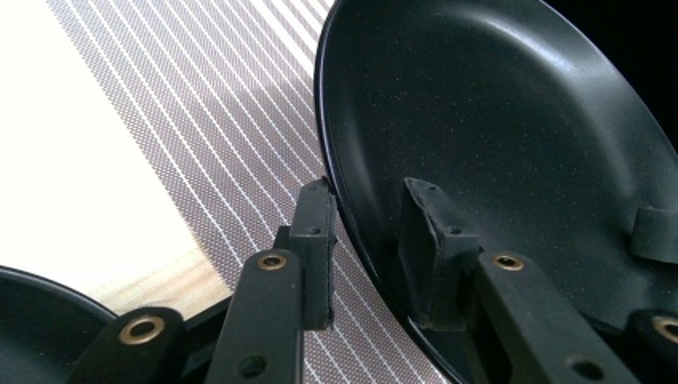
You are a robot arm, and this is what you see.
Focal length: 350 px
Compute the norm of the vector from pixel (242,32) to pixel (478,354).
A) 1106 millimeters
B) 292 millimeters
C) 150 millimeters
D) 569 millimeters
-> B
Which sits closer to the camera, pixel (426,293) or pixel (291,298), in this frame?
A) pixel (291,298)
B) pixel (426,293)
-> A
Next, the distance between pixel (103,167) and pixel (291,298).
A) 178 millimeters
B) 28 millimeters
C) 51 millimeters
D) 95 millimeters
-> A
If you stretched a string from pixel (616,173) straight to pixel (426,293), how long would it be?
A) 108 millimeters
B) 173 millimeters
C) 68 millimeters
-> B
